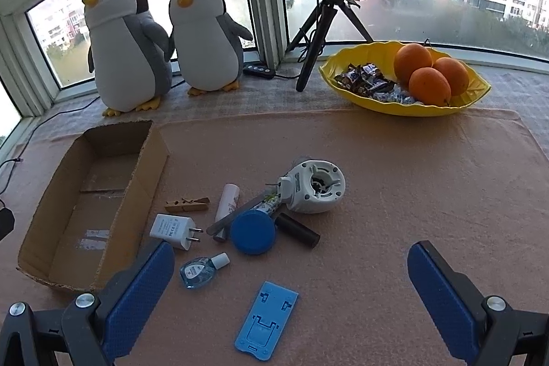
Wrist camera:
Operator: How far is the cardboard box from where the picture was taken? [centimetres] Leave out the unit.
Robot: 32.2
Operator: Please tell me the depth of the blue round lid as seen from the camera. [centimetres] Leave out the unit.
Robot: 29.6
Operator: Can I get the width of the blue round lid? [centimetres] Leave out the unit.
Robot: 5.0
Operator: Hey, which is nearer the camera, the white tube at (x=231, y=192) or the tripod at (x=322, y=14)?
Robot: white tube
